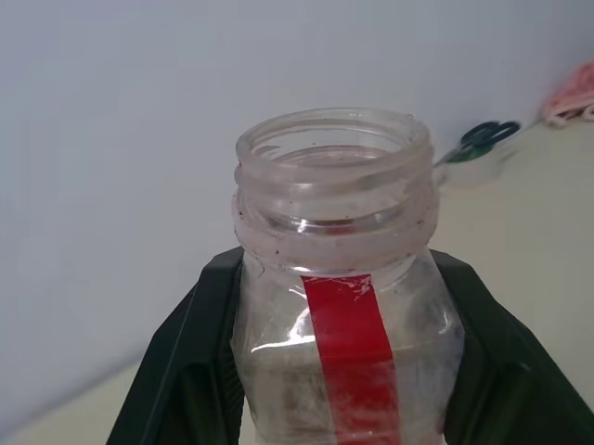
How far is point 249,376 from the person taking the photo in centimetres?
6.6

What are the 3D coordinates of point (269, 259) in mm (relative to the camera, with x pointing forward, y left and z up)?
(70, 5, -6)

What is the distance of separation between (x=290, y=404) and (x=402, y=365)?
22 millimetres

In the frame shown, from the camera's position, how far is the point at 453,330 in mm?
64

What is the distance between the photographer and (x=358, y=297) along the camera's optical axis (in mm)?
65

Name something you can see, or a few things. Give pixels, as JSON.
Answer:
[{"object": "red label strip", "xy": [348, 344]}]

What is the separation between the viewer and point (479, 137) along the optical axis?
0.60m

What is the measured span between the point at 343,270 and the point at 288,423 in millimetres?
31

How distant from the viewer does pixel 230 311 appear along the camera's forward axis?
0.07 metres

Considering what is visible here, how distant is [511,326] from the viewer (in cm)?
6.4

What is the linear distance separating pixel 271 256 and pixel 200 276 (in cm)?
1.6

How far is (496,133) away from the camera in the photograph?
1.968ft

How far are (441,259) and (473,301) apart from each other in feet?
0.04

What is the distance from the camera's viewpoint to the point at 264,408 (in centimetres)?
6.8

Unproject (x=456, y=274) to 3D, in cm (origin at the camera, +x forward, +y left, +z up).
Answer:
(7.4, -3.2, -1.0)
